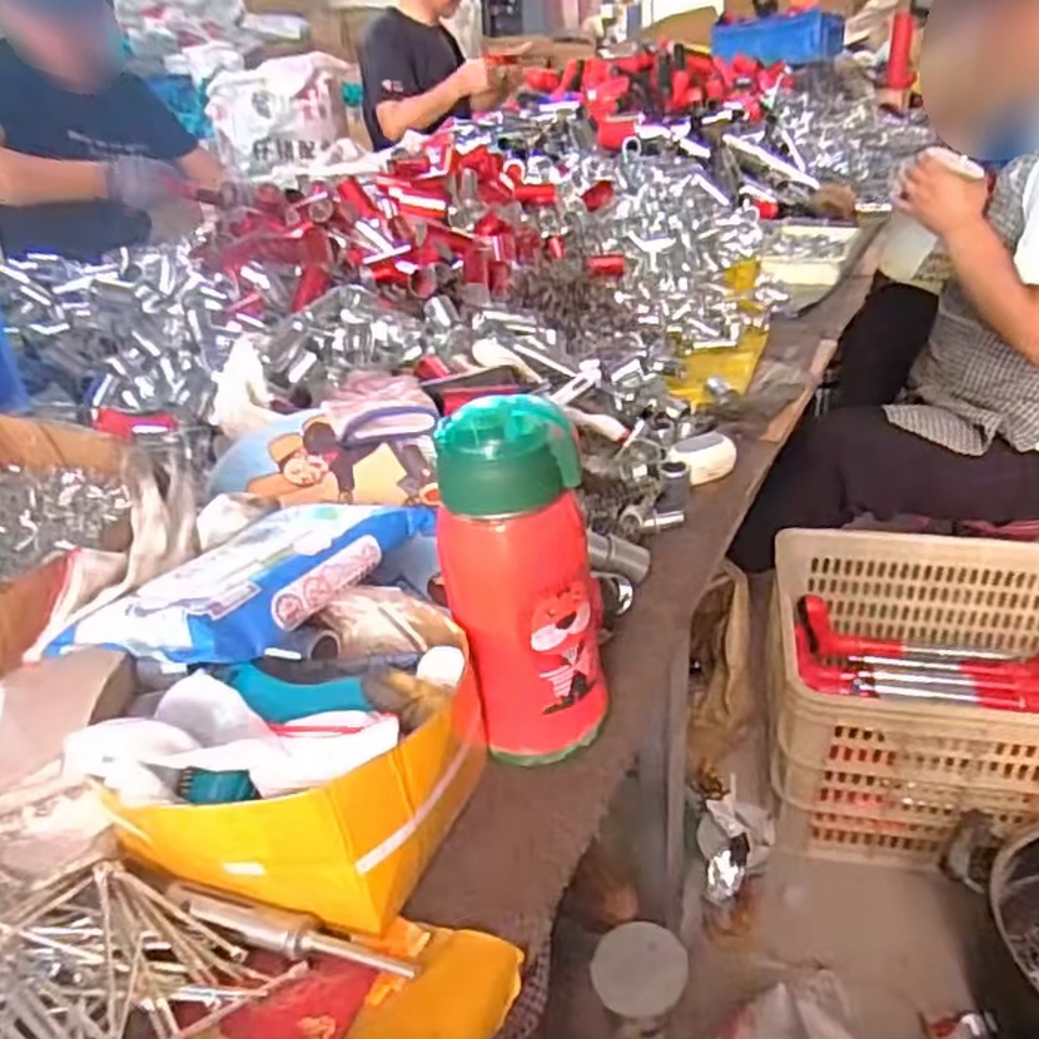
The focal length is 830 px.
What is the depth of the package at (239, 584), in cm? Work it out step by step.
Endpoints: (45, 653), (433, 513)
True size ~ 22.8 cm
Apparent size = sqrt((433 - 45)**2 + (653 - 513)**2) = 412 px
Distance = focal length * true size / apparent size = 830 * 22.8 / 412 = 45.9 cm
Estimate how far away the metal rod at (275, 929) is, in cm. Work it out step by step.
Endpoints: (165, 892), (414, 976)
True size ~ 12.2 cm
Apparent size = sqrt((414 - 165)**2 + (976 - 892)**2) = 263 px
Distance = focal length * true size / apparent size = 830 * 12.2 / 263 = 38.5 cm
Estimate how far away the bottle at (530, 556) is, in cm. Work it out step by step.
Endpoints: (493, 395), (544, 762)
True size ~ 20.1 cm
Apparent size = sqrt((544 - 493)**2 + (762 - 395)**2) = 371 px
Distance = focal length * true size / apparent size = 830 * 20.1 / 371 = 45.0 cm
